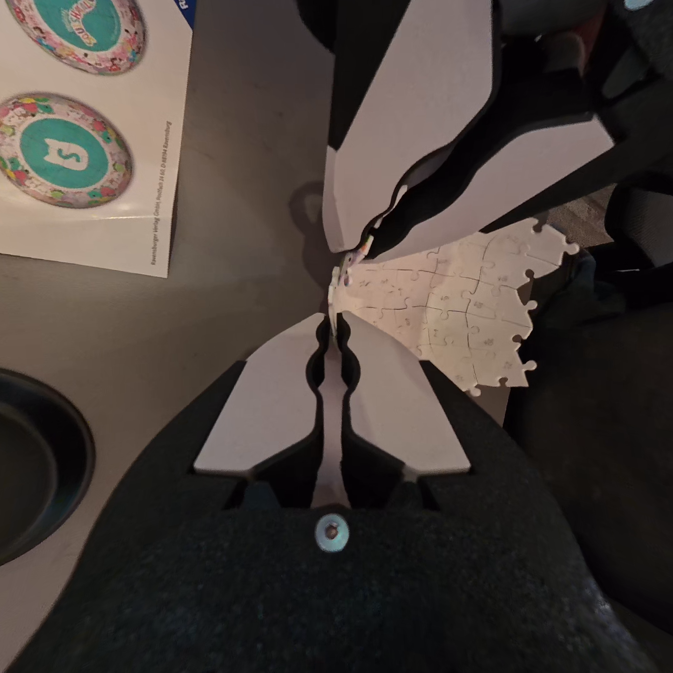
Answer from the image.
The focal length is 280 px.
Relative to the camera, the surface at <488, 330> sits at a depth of 18.1 cm.
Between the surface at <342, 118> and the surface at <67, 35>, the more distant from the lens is the surface at <67, 35>.
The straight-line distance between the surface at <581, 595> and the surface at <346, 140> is 10.6 cm.
